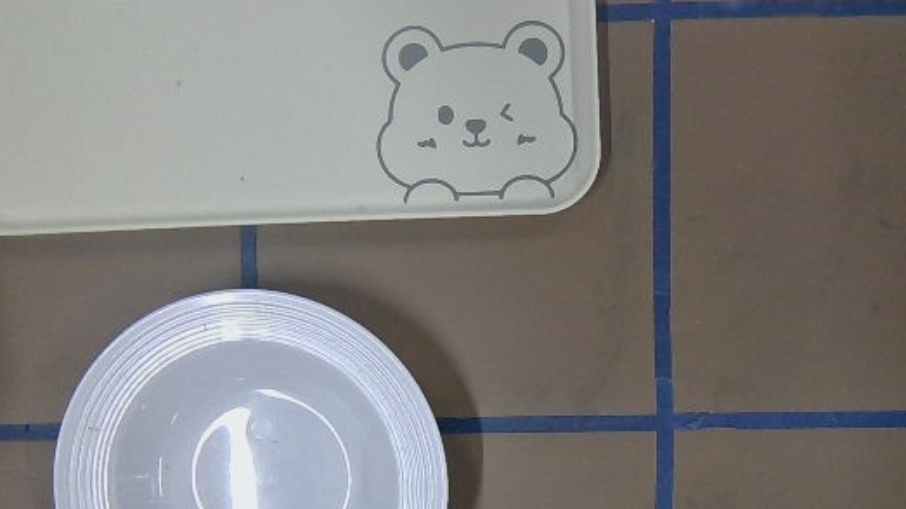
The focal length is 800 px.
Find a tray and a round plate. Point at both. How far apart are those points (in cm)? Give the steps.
Tray: at (200, 83), depth ≈ 46.2 cm
Round plate: at (253, 473), depth ≈ 47.2 cm
Gap across the image ≈ 22.8 cm
Depth gap = 47.2 − 46.2 = 1.0 cm
Straight-line distance = √(gap across the image² + depth gap²) = √(22.8² + 1.0²) = 22.8 cm
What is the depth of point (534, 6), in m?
0.455
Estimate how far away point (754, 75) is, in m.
0.457
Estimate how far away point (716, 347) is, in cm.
46.7
